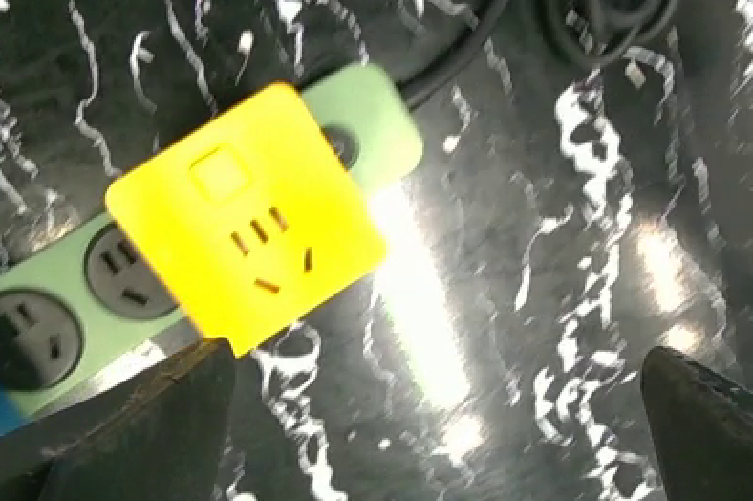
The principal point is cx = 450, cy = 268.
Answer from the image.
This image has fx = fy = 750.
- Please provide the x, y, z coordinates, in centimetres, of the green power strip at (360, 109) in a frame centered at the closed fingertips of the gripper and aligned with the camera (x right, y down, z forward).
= (-3.1, -7.7, 12.1)
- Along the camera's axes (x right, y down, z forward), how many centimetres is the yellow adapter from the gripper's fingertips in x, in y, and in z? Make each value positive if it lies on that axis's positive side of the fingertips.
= (-5.4, -3.3, 5.7)
